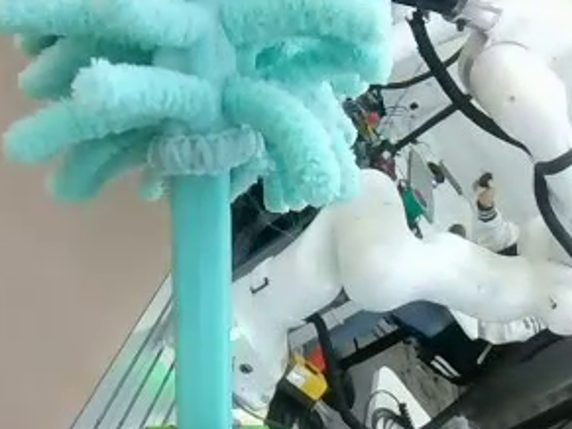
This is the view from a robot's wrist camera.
Relative to the camera, the surface at (386, 398) sits at a depth of 138.1 cm.
Along the camera's viewing axis, the surface at (539, 71) is 81.9 cm out.
From the look of it, the surface at (370, 36) is 11.5 cm from the camera.
